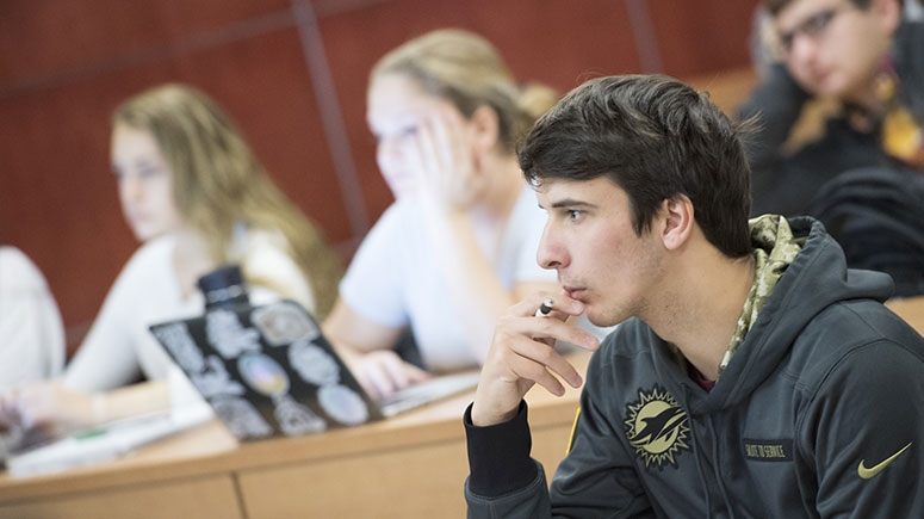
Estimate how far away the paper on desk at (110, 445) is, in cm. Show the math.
Edge pixels: (9, 473), (211, 411)
True size ≈ 24.5 cm
Size in pixels = sqrt((211 - 9)^2 + (473 - 411)^2) = 211 px
Focal length ≈ 3830 px
Depth = focal length * true size / size in pixels = 3830 * 24.5 / 211 = 444.7 cm
